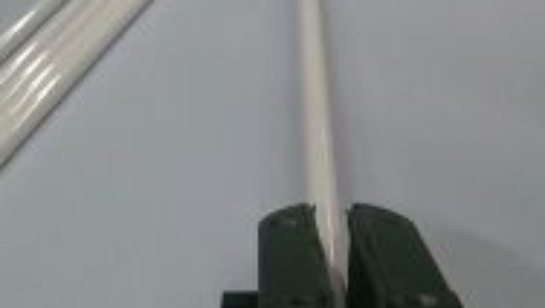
- depth from camera for the point at (453, 129)
Options: 2.9cm | 1.4cm | 13.3cm | 6.3cm
- 13.3cm
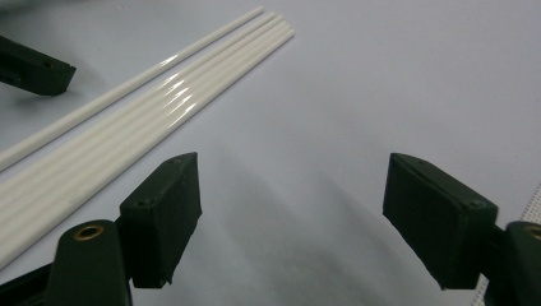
- depth from camera for the point at (231, 102)
Options: 14.9cm | 8.5cm
- 14.9cm
